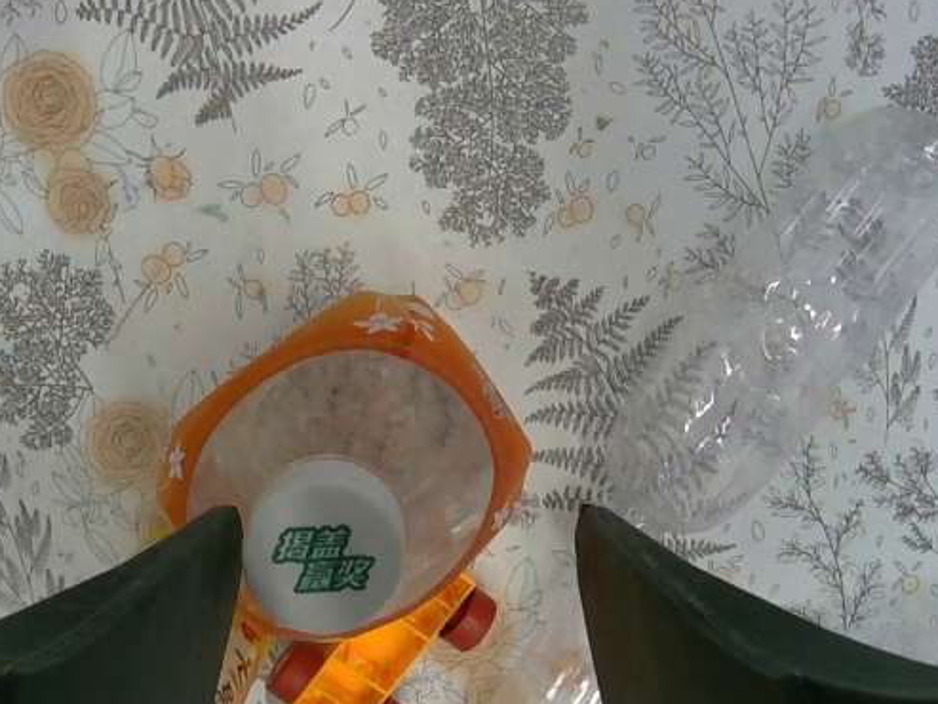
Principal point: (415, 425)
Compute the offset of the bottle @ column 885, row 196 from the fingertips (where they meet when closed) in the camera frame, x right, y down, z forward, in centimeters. 21.0, -12.0, 17.8
